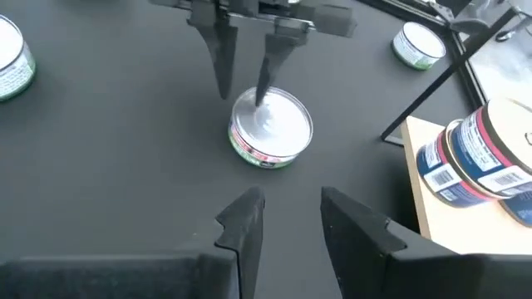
Estimate the left/right move needed to align the gripper with the tin @ 270,127.

Left by 0.9 centimeters.

Checking: how far is the tin @ 270,127 from my camera right now?

26.7 centimeters.

